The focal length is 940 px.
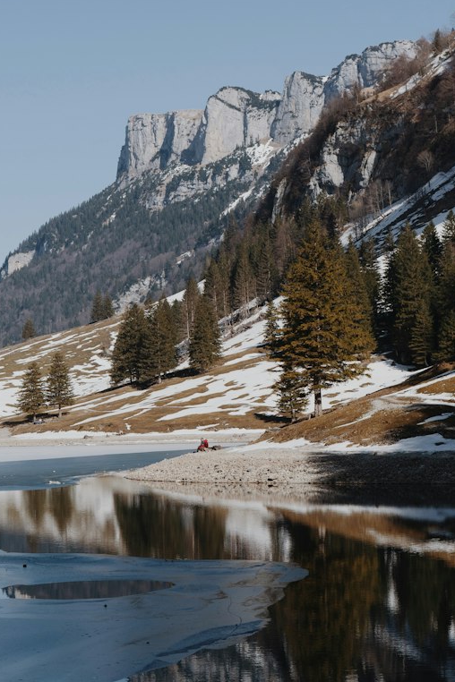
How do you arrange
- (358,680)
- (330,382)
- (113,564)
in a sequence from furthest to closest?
(330,382)
(113,564)
(358,680)

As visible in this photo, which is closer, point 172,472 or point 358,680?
point 358,680

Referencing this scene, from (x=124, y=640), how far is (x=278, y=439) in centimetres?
4612

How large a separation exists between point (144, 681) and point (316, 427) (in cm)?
4785

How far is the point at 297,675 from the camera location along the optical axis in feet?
55.0

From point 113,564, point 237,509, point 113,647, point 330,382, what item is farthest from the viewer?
point 330,382

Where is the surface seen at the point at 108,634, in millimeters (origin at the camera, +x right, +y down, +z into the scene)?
(-2601, 6444, 20612)

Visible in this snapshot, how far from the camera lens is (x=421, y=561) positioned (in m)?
27.1

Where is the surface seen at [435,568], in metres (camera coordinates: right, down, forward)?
(5.75, 6.30, 25.82)

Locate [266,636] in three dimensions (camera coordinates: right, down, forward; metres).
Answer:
(0.82, 6.22, 19.67)

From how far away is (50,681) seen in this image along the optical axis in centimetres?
1718

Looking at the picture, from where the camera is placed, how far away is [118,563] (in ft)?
98.6

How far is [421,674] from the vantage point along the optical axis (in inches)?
655

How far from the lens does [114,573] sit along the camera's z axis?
28321 millimetres

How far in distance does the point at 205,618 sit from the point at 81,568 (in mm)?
8479

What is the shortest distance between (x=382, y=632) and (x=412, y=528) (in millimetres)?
14623

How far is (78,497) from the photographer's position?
51.6 m

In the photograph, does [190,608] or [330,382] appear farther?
[330,382]

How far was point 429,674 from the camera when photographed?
54.4 ft

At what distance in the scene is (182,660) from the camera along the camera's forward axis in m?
18.1

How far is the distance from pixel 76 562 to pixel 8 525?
1095 cm

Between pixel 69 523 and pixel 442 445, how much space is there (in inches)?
783

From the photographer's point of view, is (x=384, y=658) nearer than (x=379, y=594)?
Yes
